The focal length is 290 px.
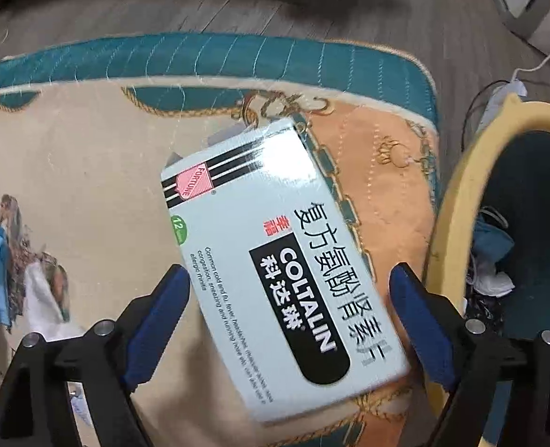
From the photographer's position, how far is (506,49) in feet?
1.476

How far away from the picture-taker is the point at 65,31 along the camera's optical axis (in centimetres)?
50.6

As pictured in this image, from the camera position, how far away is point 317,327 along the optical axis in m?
0.107

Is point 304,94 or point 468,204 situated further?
point 304,94

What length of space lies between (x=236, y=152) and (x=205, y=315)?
73 millimetres

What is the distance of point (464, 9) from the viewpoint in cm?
48.2

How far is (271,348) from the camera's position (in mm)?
107

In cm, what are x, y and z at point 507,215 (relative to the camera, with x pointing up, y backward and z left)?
(0.1, -24.4, -25.5)

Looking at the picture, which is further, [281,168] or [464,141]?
[464,141]

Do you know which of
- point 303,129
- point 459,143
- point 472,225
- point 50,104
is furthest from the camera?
point 459,143

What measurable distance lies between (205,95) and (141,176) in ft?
0.196

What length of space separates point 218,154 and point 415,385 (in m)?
0.152

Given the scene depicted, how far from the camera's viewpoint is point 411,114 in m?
0.147

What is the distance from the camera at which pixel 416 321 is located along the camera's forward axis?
0.286ft

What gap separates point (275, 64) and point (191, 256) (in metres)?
0.116

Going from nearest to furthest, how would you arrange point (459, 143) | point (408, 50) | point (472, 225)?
point (472, 225) → point (459, 143) → point (408, 50)

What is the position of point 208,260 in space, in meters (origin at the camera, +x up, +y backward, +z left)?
(-0.016, -0.118, 0.028)

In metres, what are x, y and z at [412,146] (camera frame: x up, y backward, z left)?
(0.041, -0.143, -0.076)

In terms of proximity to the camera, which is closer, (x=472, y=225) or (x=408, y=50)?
(x=472, y=225)

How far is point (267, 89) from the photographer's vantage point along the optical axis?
0.149 metres

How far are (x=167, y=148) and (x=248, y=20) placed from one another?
472 millimetres

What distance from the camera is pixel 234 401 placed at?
121 millimetres

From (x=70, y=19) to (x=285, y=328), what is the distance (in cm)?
95.2
